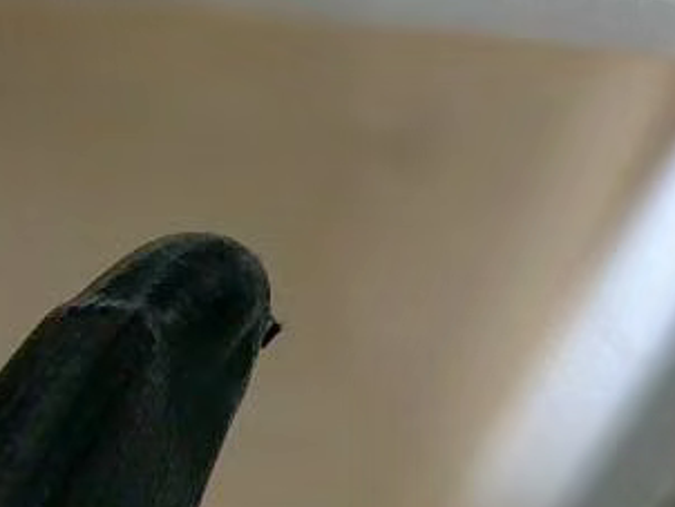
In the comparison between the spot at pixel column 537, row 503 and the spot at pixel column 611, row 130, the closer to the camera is the spot at pixel column 611, row 130.
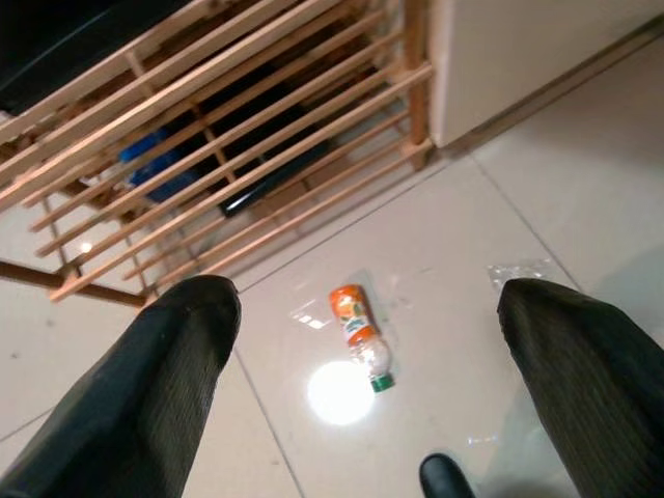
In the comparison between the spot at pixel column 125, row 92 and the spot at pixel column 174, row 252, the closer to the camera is the spot at pixel column 125, row 92.
